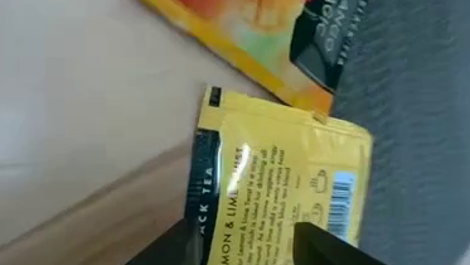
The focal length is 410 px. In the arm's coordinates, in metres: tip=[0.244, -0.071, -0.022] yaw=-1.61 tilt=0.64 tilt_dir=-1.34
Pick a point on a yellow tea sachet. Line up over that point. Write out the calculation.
Yellow tea sachet: at (280, 216)
Spot straight below the gripper: (233, 231)
Gap right in the image ~ 0.017 m
Gap up in the image ~ 0.002 m
Image right, in the arm's axes = (cos(yaw), sin(yaw)) = (cos(-1.61), sin(-1.61)) = (-0.039, -0.999)
Image up, in the arm's axes = (-sin(yaw), cos(yaw)) = (0.999, -0.039)
Move = gap right * image right + gap up * image up = 0.017 * (-0.039, -0.999) + 0.002 * (0.999, -0.039) = (0.001, -0.017) m
Goal = tip + move = (0.244, -0.071) + (0.001, -0.017) = (0.245, -0.088) m
Length of the move = sqrt(0.001**2 + (-0.017)**2) = 0.017 m
Already lined up (within 0.02 m)? 0.017 < 0.02, so yes
